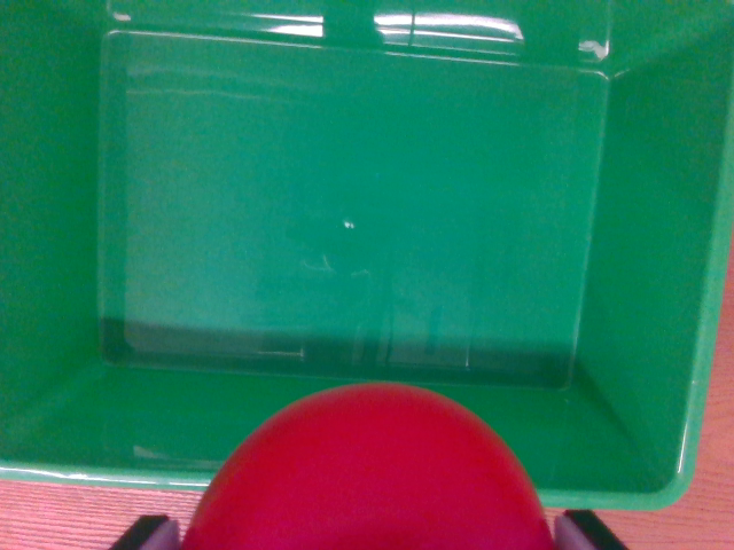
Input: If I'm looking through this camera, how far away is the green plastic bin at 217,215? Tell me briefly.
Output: Its depth is about 48.5 centimeters.
